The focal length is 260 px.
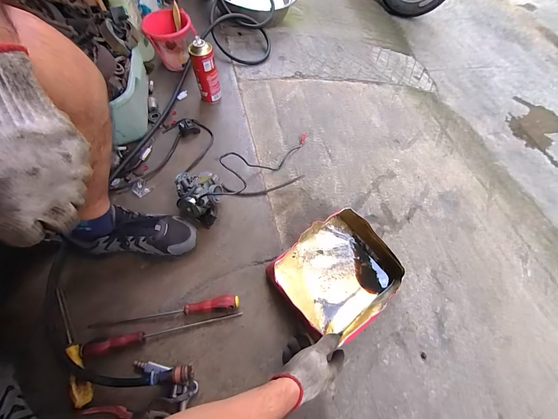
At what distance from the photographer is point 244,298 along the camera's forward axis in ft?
1.91

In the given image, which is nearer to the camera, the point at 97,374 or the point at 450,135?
the point at 97,374

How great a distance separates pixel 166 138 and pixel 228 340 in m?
0.60

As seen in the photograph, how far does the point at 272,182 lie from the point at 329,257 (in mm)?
258

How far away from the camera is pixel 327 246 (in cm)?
66.3

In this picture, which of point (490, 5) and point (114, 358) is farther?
point (490, 5)

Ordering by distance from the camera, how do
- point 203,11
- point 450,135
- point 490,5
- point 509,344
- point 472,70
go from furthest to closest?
point 490,5 > point 472,70 > point 203,11 > point 450,135 > point 509,344

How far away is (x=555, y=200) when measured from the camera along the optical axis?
1.04 meters

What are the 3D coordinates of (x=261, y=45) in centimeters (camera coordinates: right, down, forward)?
(-7.1, -66.1, 104.7)

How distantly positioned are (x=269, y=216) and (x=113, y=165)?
17.25 inches

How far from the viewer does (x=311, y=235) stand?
0.66 meters

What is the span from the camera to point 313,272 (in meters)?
0.62

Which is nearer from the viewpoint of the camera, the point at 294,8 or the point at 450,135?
the point at 450,135

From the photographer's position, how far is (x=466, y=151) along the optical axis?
1046mm

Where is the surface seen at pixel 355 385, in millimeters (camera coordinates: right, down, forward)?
(158, 361, 533)

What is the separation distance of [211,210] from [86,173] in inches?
15.50

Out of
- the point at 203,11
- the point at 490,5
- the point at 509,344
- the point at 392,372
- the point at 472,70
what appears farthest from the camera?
the point at 490,5

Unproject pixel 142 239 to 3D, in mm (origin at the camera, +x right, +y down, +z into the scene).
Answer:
(-295, 64, 559)

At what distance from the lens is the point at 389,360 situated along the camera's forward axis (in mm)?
563

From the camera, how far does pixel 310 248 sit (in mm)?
649

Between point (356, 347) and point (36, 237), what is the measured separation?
58.3cm

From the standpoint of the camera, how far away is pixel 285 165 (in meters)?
0.77

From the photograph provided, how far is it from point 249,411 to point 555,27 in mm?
2727
